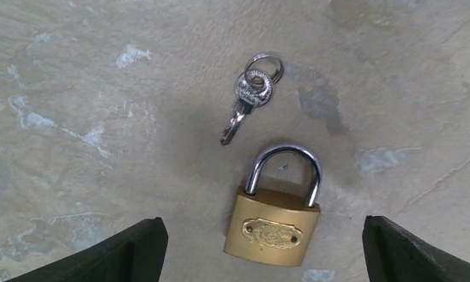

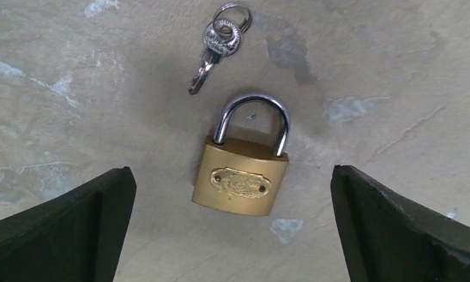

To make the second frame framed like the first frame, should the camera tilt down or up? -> Up
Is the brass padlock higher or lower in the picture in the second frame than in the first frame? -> Higher
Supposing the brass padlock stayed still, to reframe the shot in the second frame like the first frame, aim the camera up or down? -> Up
